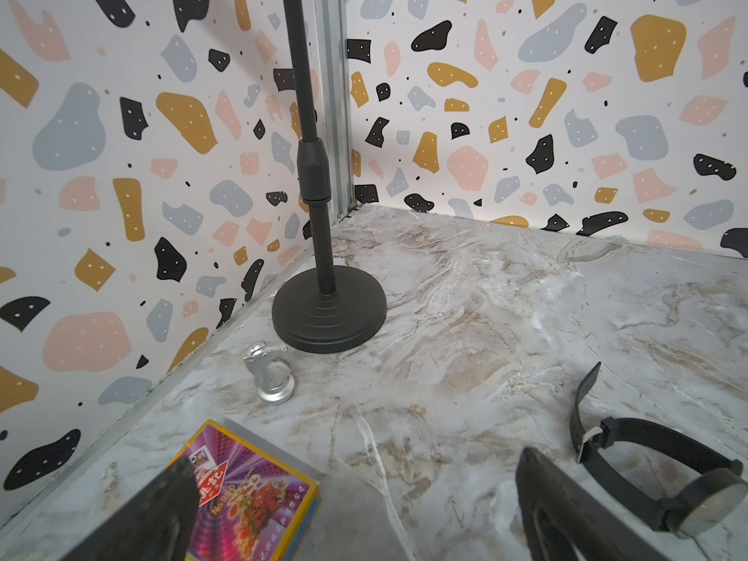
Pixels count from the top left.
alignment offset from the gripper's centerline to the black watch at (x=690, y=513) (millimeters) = 166 right, then 71 down
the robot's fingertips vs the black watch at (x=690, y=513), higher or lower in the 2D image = higher
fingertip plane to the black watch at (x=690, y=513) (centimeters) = 2.9
